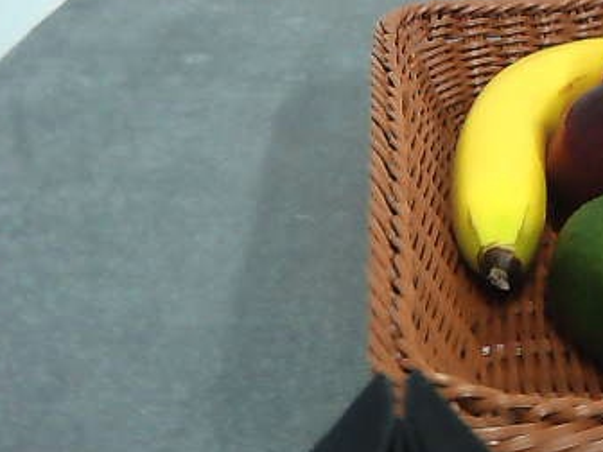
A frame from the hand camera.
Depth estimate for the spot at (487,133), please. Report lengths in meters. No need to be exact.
0.32 metres
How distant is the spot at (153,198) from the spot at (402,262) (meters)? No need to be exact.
0.19 metres
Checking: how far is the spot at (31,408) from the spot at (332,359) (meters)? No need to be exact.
0.10 metres
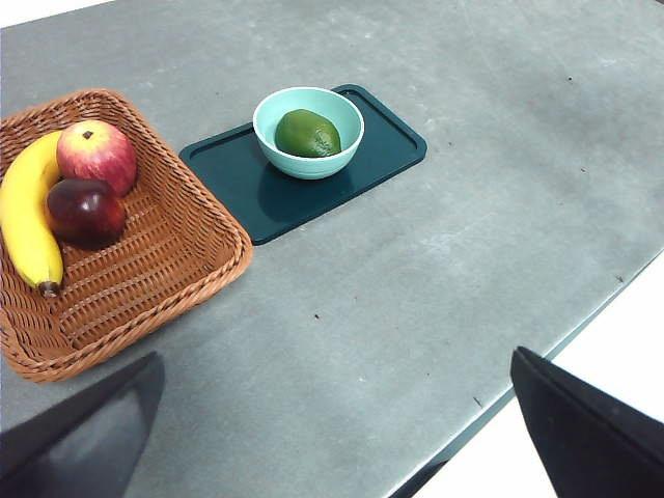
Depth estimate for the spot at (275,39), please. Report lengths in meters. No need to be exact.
0.71 metres
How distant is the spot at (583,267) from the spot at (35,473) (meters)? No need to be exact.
0.52 metres
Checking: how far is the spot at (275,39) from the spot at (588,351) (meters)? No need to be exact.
0.59 metres
